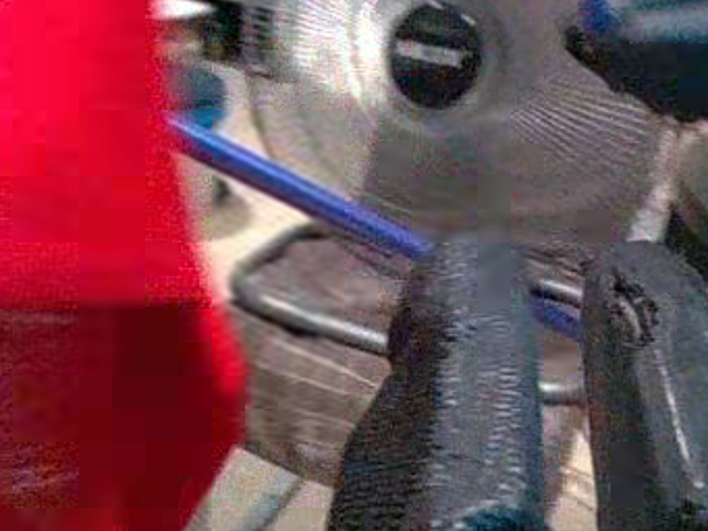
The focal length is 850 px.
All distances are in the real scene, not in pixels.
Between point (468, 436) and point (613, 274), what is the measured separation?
0.090 ft

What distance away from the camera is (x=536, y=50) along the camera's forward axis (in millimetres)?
778

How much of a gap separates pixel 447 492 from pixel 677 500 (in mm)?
16

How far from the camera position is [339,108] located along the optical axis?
0.84 meters

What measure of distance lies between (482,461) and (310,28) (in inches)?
31.69

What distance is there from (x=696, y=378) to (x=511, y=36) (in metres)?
0.76

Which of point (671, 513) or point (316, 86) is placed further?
point (316, 86)

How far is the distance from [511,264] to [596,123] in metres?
0.74

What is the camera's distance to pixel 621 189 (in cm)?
79.5

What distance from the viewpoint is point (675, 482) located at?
59mm

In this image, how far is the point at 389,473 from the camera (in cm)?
6.4

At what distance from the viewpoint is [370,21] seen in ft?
2.64

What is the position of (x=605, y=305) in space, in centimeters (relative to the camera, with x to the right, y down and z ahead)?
(2.4, 0.4, 7.7)

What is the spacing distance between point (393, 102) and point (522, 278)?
0.75m

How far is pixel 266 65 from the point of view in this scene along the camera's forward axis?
2.796ft

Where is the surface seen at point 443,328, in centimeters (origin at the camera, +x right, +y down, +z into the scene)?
(0.8, 0.6, 7.3)

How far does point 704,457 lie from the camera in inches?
2.33

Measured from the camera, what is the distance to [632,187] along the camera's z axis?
31.13 inches

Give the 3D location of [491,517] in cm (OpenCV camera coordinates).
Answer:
(0.9, 1.7, 5.7)

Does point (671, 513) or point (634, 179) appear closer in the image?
point (671, 513)
